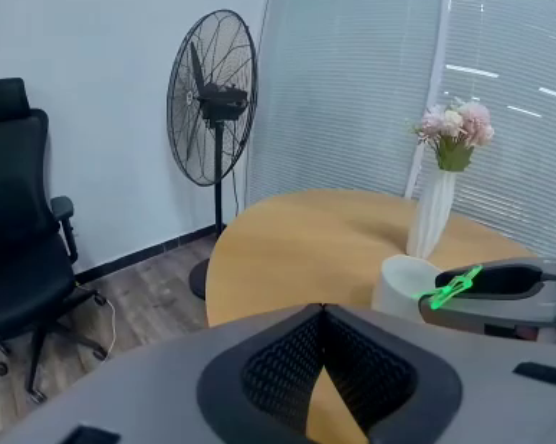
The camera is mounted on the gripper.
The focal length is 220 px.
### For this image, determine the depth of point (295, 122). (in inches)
48 inches.

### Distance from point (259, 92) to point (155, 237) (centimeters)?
125 centimeters.

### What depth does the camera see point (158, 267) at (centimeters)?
148 centimeters.

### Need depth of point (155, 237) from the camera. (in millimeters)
1554 millimeters.

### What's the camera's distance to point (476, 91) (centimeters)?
56 centimeters.

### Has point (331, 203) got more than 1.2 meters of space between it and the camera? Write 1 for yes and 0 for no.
0

